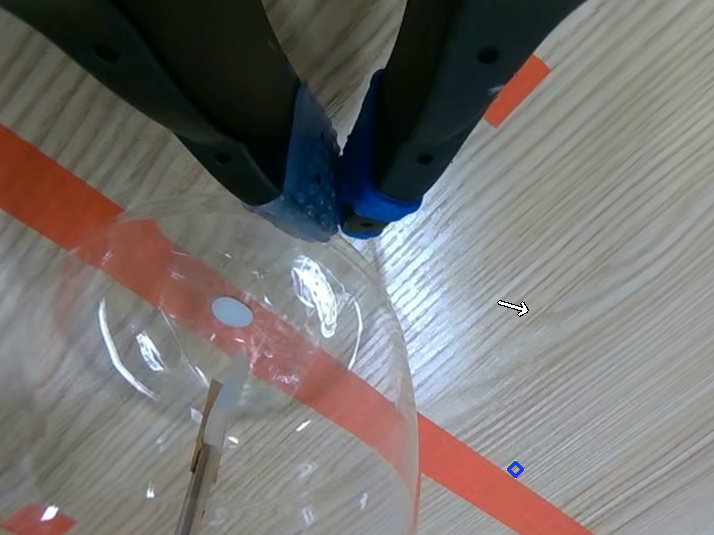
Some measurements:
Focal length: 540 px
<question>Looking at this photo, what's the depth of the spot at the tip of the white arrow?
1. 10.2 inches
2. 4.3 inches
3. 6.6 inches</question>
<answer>3. 6.6 inches</answer>
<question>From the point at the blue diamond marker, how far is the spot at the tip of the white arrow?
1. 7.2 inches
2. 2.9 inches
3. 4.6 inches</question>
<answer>2. 2.9 inches</answer>
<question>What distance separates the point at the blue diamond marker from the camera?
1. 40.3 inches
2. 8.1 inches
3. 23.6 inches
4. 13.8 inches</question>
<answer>2. 8.1 inches</answer>
